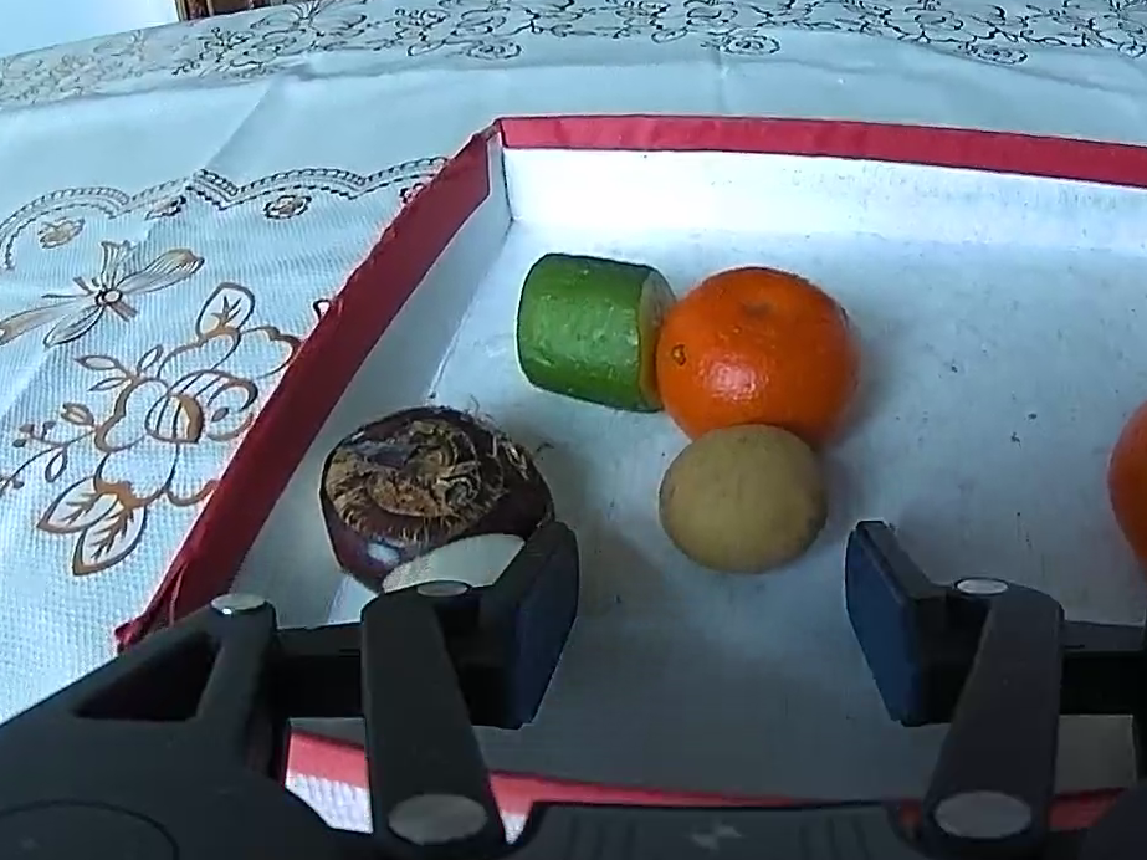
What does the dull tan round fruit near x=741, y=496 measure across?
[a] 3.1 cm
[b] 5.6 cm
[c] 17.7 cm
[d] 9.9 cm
a

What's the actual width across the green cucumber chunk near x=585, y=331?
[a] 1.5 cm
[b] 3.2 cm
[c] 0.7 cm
b

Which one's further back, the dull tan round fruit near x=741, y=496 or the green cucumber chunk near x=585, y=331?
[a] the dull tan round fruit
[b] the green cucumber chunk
b

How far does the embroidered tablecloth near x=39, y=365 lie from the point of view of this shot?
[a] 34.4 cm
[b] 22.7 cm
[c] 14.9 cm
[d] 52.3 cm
b

